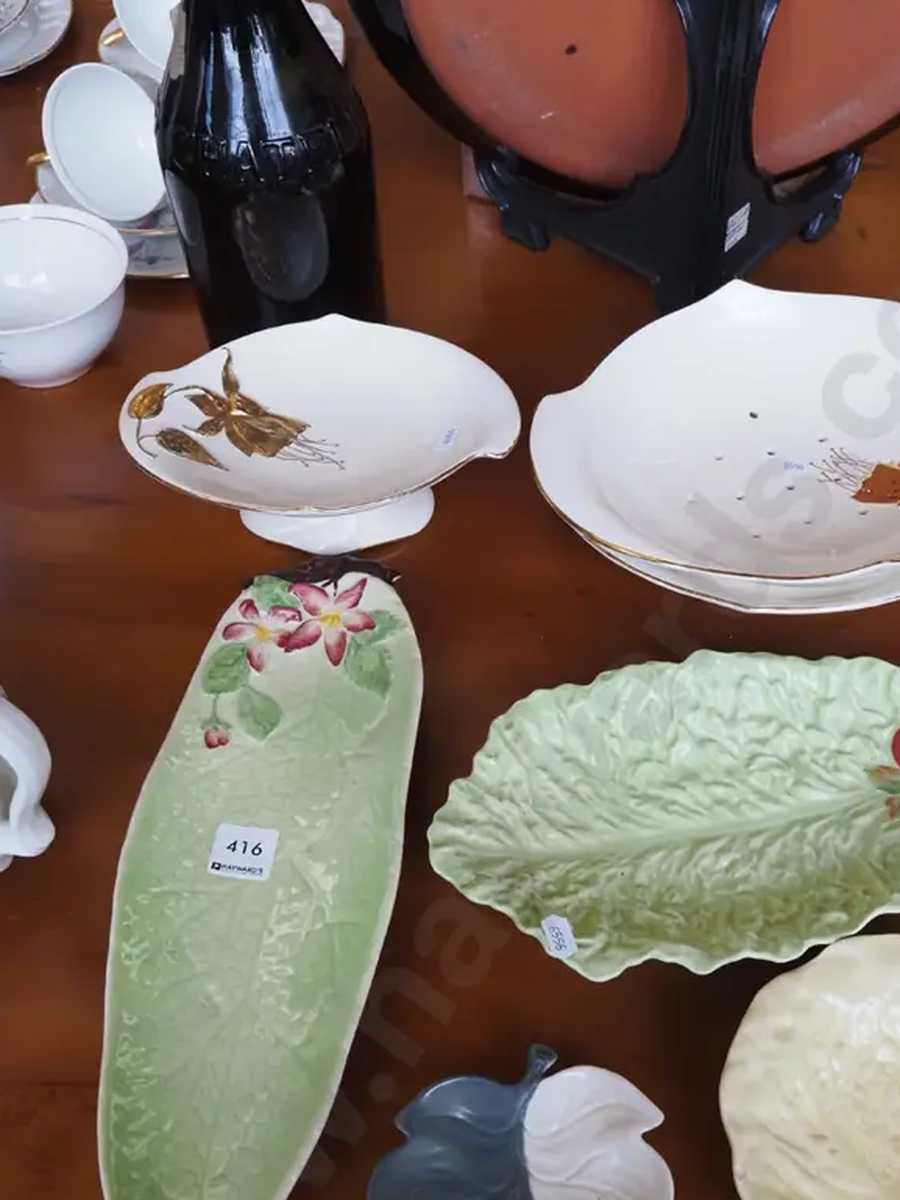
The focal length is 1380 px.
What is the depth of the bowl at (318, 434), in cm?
66.7
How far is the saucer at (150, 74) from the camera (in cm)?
92.1
